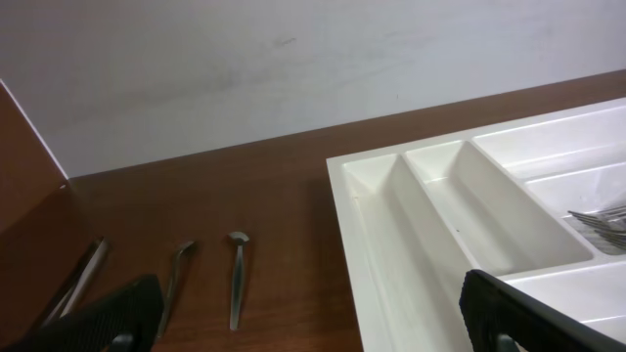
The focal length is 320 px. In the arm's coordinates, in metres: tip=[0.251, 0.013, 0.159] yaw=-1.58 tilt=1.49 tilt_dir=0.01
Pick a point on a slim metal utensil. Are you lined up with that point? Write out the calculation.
Slim metal utensil: pixel (238, 236)
Spot straight below the gripper: below the image
Gap right in the image ≈ -0.128 m
Gap up in the image ≈ 0.234 m
Image right, in the arm's axes = (cos(yaw), sin(yaw)) = (cos(-1.58), sin(-1.58)) = (-0.009, -1.000)
Image up, in the arm's axes = (-sin(yaw), cos(yaw)) = (1.000, -0.009)
Move = gap right × image right + gap up × image up = -0.128 × (-0.009, -1.000) + 0.234 × (1.000, -0.009) = (0.235, 0.126) m
New position = tip + move = (0.251, 0.013) + (0.235, 0.126) = (0.486, 0.139) m
Length of the move = √(0.235² + 0.126²) = 0.267 m
Lined up (within 0.02 m)? 0.267 ≥ 0.02, so no
